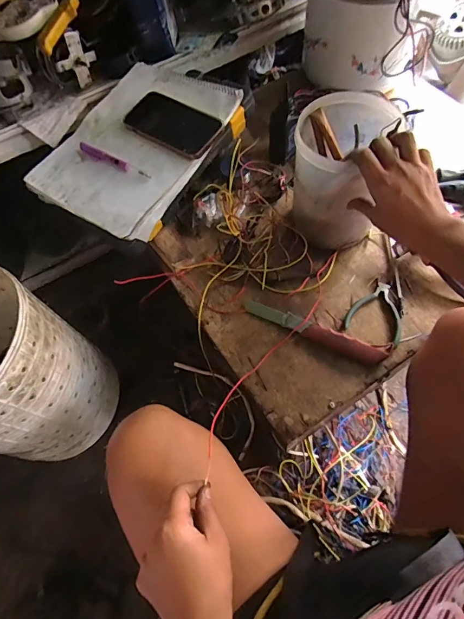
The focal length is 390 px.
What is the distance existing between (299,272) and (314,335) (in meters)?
0.11

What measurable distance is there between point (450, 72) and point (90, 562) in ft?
4.01

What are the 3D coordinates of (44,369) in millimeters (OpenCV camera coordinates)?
(-276, 88, 572)

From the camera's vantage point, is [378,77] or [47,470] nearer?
[378,77]

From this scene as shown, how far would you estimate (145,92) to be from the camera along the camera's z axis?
65.3 cm

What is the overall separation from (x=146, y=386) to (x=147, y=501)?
1.611ft

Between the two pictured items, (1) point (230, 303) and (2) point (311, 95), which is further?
(2) point (311, 95)

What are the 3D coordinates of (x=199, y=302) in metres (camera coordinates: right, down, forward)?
(-0.050, -0.010, 0.597)

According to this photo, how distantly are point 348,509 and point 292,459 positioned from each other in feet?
0.43

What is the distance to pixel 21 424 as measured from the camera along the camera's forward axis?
0.58m

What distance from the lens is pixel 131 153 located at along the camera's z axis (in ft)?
2.01

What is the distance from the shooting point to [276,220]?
62.0cm

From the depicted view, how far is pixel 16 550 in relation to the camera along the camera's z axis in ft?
2.46

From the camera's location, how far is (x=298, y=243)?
614 mm

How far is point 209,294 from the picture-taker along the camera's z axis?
1.970 feet

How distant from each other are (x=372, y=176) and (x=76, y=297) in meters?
0.67

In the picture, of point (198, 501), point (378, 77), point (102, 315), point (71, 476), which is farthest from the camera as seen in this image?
point (102, 315)

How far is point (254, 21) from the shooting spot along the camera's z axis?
0.71 meters

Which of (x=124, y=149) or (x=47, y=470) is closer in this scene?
(x=124, y=149)

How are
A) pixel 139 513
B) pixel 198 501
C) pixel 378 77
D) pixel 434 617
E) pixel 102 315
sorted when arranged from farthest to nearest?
1. pixel 102 315
2. pixel 378 77
3. pixel 139 513
4. pixel 198 501
5. pixel 434 617

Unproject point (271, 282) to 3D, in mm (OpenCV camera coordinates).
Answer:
(63, -43, 611)

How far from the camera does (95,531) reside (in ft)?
2.42

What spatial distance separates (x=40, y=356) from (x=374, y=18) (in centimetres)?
73.7
